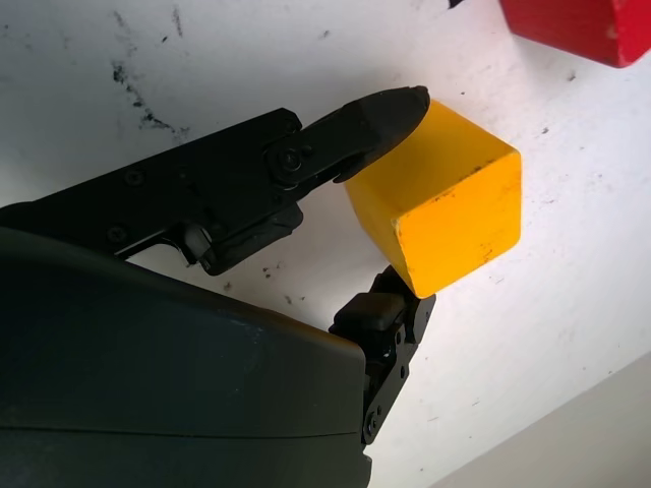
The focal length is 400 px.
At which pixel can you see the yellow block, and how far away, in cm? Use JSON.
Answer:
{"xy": [437, 198], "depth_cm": 12.8}

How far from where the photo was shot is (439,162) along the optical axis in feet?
0.438

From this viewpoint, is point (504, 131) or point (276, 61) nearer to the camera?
point (276, 61)

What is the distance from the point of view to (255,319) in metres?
0.071

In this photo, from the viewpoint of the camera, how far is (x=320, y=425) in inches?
3.37

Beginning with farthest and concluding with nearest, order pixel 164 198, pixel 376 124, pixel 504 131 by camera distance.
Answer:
pixel 504 131, pixel 376 124, pixel 164 198

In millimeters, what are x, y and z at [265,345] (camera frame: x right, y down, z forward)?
(-12, 18, 72)

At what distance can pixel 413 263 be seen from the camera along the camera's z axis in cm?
14.1

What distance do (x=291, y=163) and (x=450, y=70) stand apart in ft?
0.347

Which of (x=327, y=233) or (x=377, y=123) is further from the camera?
(x=327, y=233)

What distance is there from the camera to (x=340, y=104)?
0.495 ft

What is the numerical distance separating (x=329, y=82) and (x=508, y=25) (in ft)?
0.244

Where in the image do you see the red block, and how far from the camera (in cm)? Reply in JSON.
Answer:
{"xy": [575, 24], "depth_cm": 12.1}

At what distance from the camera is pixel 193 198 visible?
78 millimetres

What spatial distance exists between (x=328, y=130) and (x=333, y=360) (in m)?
0.052

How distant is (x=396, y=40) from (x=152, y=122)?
0.090 meters

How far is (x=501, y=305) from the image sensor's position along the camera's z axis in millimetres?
301

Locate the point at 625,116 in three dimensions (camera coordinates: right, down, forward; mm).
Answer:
(158, -70, 215)

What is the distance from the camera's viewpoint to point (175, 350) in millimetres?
59
